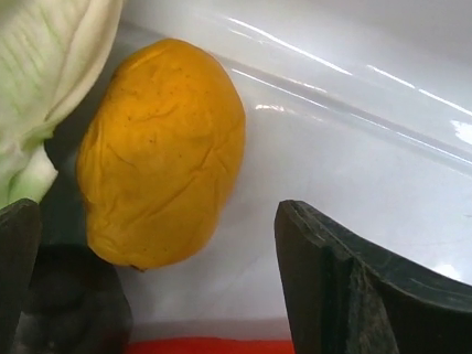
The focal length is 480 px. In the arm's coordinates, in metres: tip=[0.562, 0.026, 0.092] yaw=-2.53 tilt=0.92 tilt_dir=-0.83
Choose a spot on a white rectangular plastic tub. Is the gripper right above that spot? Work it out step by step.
White rectangular plastic tub: pixel (420, 17)
Spot straight below the gripper: (166, 205)
Offset right in the image ~ 0.096 m
Offset up in the image ~ 0.072 m
Image right, in the arm's axes = (cos(yaw), sin(yaw)) = (cos(-2.53), sin(-2.53)) = (-0.819, -0.574)
Image up, in the arm's axes = (-sin(yaw), cos(yaw)) = (0.574, -0.819)
Move = offset right * image right + offset up * image up = 0.096 * (-0.819, -0.574) + 0.072 * (0.574, -0.819) = (-0.037, -0.114) m
Target = tip + move = (0.562, 0.026) + (-0.037, -0.114) = (0.525, -0.088) m
Distance to move = sqrt((-0.037)**2 + (-0.114)**2) = 0.120 m
Lined up (within 0.02 m)? 0.120 >= 0.02, so no
